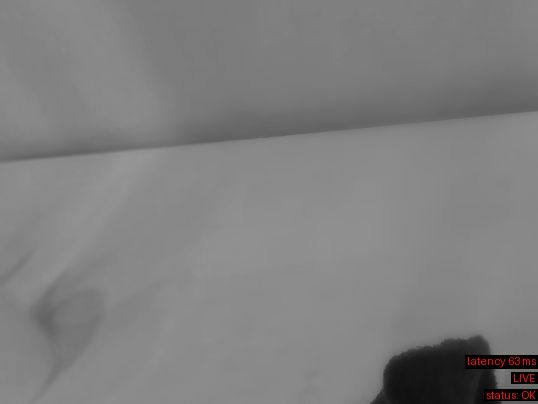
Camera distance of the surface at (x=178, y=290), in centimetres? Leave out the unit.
40.8
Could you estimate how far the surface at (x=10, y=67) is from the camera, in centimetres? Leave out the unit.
57.5
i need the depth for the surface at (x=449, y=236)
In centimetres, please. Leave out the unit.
36.2
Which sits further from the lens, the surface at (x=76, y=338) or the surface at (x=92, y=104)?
surface at (x=92, y=104)
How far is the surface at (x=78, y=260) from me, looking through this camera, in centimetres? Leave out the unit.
48.7
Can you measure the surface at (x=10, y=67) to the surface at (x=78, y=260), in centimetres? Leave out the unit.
21.2
